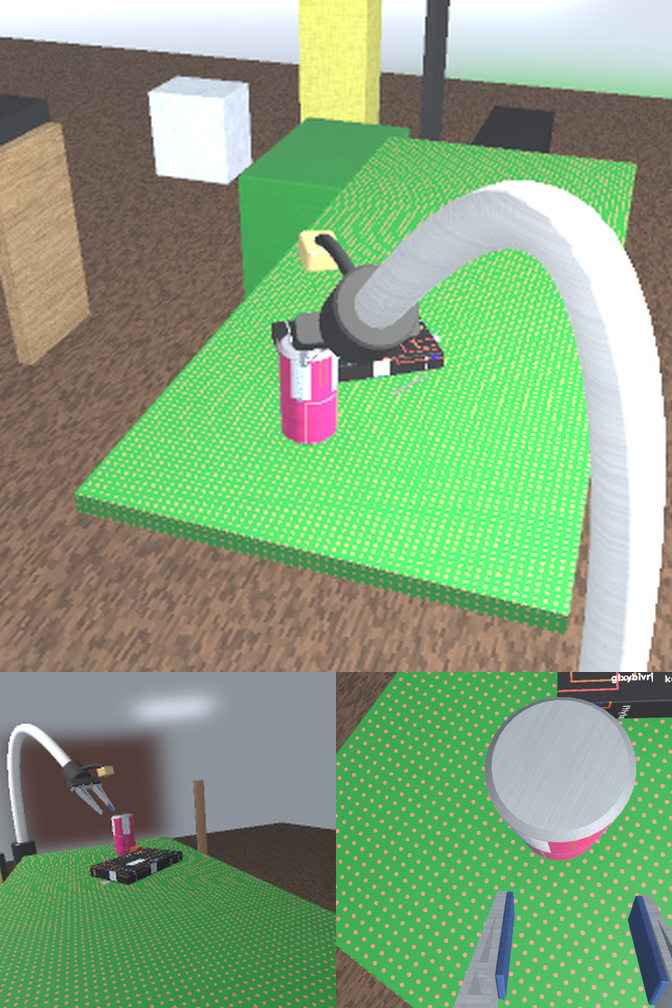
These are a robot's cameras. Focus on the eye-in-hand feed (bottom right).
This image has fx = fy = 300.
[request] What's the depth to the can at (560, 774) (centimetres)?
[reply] 12.6 cm
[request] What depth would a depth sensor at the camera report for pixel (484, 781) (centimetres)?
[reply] 26.1 cm
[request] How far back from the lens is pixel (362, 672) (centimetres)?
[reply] 133.4 cm
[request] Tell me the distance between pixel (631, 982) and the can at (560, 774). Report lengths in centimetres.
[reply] 17.9 cm
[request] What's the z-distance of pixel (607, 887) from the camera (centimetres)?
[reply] 23.1 cm
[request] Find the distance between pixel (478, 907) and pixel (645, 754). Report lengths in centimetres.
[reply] 18.6 cm
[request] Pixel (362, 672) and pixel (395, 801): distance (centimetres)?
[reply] 134.4 cm
